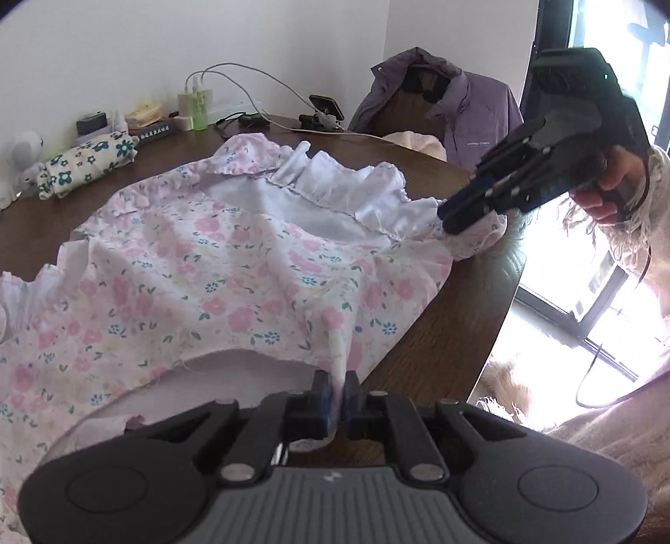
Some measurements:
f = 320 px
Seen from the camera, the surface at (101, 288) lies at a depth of 20cm.
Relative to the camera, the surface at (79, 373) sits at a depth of 15cm.
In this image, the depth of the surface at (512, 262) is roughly 29cm.
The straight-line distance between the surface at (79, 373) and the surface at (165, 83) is 72cm.
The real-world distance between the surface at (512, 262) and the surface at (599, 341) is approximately 146cm.
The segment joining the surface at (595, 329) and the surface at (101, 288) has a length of 177cm.
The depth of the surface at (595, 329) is 117cm.
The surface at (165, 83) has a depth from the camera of 59cm.
